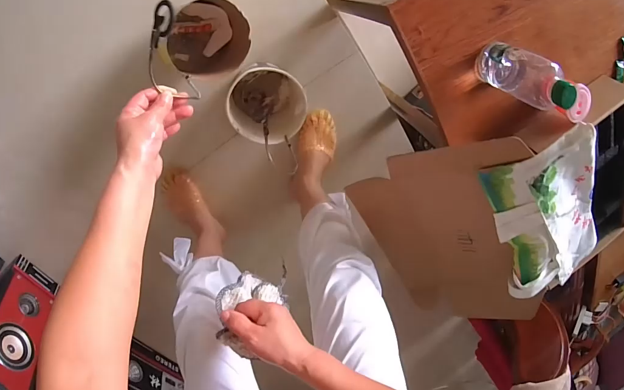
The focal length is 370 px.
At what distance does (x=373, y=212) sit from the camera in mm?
676

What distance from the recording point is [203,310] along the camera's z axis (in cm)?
57.3

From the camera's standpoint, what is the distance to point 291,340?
15.61 inches

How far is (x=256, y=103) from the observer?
772 millimetres

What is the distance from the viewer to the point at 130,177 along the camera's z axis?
33.4cm

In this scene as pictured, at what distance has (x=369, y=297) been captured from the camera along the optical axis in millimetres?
558

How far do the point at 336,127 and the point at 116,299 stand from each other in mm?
662

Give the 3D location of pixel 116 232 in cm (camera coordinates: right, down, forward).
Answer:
(-17.6, 3.2, 30.3)

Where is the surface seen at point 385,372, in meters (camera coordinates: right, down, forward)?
(0.115, 0.264, 0.509)

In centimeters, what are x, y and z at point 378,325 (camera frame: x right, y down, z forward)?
(10.3, 19.4, 53.6)

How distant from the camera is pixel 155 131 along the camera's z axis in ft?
1.198

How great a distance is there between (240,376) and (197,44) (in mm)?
590

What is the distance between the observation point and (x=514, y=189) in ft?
1.666

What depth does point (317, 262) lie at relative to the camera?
2.089 feet
